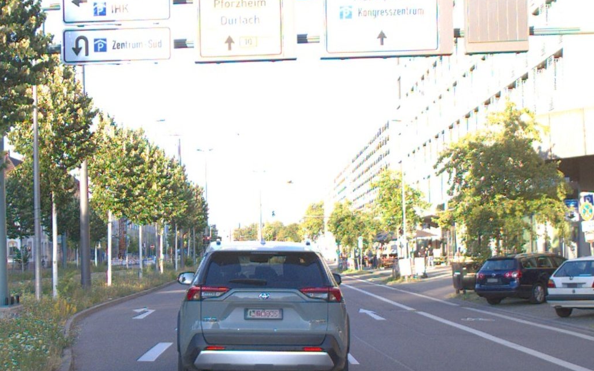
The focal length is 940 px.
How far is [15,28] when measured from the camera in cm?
1702

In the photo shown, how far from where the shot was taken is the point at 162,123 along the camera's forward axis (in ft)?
172

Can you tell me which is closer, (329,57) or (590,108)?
(329,57)

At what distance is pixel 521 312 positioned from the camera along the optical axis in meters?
26.5

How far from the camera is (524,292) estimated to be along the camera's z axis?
28.8 m

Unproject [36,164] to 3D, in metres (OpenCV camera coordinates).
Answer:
(-6.60, -0.51, 23.33)

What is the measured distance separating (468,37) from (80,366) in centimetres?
1137

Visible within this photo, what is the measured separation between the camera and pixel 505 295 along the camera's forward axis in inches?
1140

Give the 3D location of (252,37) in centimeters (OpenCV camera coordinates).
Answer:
(-95, -299, 2022)

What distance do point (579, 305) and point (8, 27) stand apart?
14199 millimetres

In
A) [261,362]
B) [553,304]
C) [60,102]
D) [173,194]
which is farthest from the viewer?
[173,194]

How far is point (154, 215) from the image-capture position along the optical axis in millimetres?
46478

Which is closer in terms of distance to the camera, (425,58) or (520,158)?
(425,58)

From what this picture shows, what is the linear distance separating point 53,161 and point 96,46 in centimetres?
773

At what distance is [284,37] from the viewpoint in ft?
66.5

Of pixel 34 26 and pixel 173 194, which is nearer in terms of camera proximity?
pixel 34 26

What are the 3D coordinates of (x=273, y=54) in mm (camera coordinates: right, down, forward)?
(-529, -2662, 20262)

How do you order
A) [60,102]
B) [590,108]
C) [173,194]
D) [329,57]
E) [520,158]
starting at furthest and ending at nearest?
[173,194], [590,108], [520,158], [60,102], [329,57]

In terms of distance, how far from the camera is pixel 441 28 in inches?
809

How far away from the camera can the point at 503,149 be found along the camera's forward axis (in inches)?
1348

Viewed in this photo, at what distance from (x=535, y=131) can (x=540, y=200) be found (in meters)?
2.65

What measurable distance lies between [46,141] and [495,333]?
13.8 m

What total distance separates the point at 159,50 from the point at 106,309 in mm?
10034
